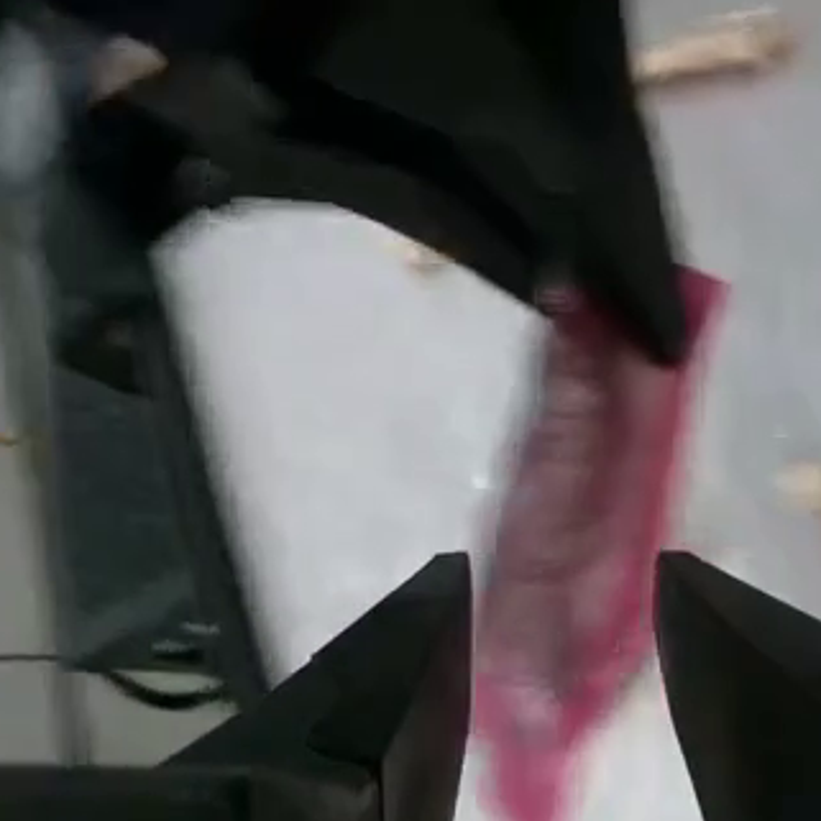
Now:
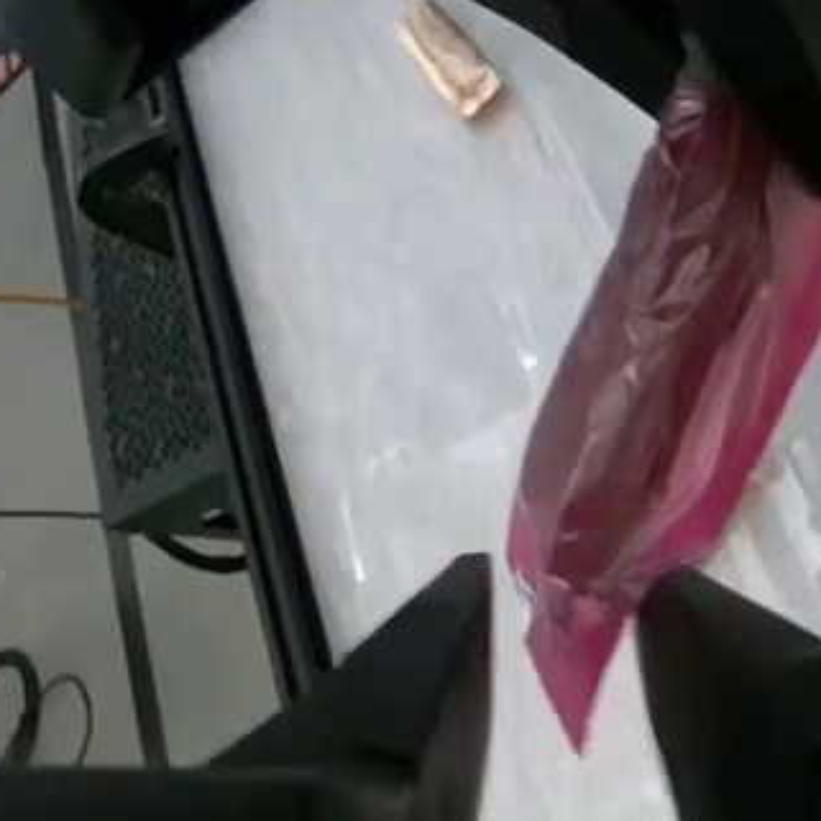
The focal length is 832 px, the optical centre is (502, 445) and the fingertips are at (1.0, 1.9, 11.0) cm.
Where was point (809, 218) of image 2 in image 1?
[655, 379]
